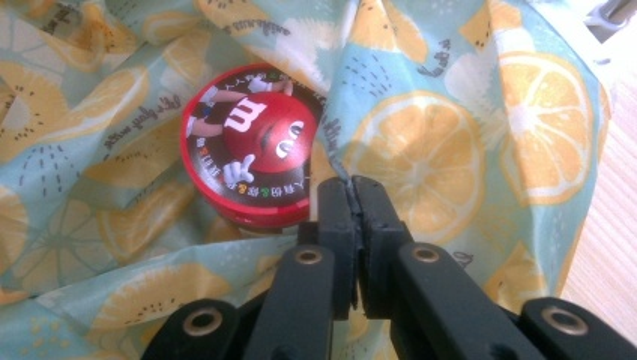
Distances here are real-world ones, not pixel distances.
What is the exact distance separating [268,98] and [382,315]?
0.087 metres

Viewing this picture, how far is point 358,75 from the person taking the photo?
96 millimetres

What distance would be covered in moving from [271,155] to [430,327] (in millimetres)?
80

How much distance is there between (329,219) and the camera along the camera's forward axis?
77 mm

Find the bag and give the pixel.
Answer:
[451, 150]

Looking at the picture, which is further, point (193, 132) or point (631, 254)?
point (631, 254)

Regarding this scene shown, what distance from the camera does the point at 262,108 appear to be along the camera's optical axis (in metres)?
0.123

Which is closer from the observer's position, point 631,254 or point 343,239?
point 343,239

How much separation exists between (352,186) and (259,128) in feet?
0.155

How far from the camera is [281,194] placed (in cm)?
9.9

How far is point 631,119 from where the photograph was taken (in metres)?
0.229

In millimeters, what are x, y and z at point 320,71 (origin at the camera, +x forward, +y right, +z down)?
(107, 1, -36)

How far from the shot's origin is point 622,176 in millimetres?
215

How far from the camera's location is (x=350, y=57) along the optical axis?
0.097 m

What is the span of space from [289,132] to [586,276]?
0.205 meters

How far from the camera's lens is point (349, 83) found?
3.75 inches

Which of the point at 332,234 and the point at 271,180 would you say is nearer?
the point at 332,234

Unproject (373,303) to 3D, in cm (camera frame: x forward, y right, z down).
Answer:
(7.5, 1.3, 2.9)
